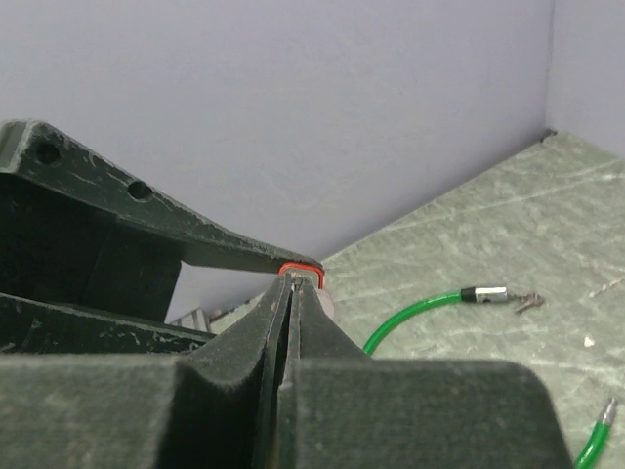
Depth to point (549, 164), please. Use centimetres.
70

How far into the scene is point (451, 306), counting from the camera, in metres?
0.58

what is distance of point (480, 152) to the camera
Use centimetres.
77

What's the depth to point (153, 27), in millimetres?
471

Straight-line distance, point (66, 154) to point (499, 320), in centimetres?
54

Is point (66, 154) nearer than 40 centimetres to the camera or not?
yes

